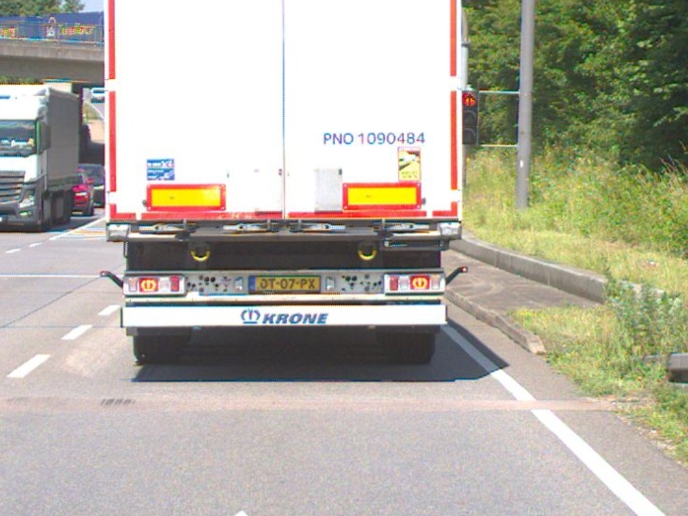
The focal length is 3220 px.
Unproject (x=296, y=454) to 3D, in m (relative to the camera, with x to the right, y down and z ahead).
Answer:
(-0.26, 1.05, 17.34)

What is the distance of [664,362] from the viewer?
77.8 feet

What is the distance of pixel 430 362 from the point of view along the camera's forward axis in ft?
84.2

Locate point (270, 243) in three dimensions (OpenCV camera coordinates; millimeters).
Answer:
(-600, -115, 26282)

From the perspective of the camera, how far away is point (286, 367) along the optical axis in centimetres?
2516

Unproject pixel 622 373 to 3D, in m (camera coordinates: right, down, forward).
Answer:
(2.07, 0.85, 23.92)

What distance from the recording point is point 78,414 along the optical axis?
66.2 feet

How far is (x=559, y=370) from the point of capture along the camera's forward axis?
25154mm

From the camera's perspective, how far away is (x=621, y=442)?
1823cm

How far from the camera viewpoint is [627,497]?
15.1m

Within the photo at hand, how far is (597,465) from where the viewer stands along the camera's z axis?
659 inches

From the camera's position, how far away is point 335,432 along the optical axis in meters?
18.7
